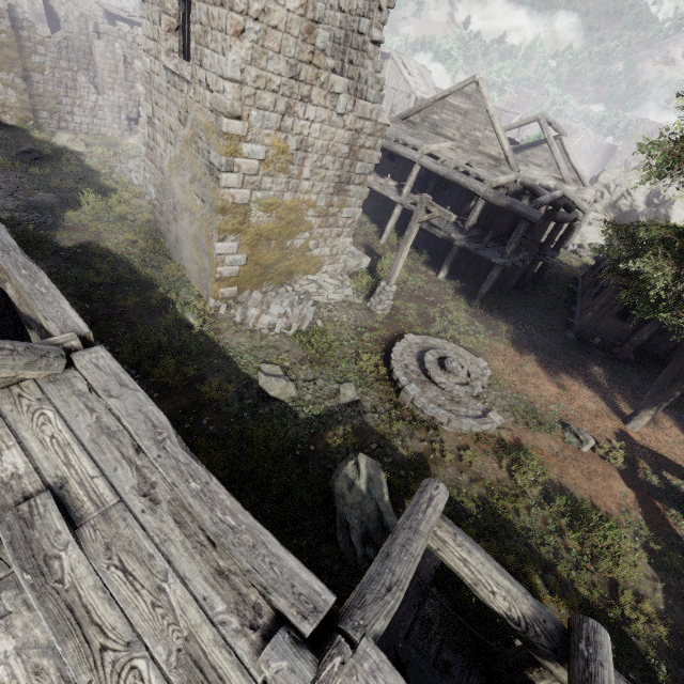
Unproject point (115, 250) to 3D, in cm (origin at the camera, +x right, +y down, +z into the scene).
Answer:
(-879, -355, 1330)

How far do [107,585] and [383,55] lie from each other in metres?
52.9

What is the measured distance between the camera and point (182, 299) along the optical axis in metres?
11.9

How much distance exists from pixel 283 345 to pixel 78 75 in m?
24.5

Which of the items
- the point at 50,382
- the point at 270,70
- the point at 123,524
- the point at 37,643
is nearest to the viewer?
the point at 37,643

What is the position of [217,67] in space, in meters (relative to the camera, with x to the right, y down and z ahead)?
(-3.02, -6.65, 8.30)

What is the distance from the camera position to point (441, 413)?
32.4 feet

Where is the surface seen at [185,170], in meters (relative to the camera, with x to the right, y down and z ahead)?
(-5.02, -5.50, 10.96)

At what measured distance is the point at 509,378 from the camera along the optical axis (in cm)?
1295

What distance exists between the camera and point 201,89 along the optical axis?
908cm

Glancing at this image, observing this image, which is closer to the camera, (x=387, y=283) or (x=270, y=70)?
(x=270, y=70)

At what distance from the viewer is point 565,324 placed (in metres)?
18.2

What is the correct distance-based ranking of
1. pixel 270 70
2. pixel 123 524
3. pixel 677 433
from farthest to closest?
pixel 677 433, pixel 270 70, pixel 123 524

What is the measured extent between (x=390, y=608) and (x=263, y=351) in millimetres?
8443

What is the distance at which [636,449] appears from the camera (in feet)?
37.9

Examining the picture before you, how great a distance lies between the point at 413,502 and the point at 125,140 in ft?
98.4

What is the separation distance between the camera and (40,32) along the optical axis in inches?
763

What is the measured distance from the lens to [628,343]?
16094 millimetres

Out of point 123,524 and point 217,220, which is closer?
point 123,524

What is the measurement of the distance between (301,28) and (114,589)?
37.0 feet

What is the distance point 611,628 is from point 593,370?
1088cm

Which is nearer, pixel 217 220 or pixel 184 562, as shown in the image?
pixel 184 562

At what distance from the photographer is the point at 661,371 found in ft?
54.2
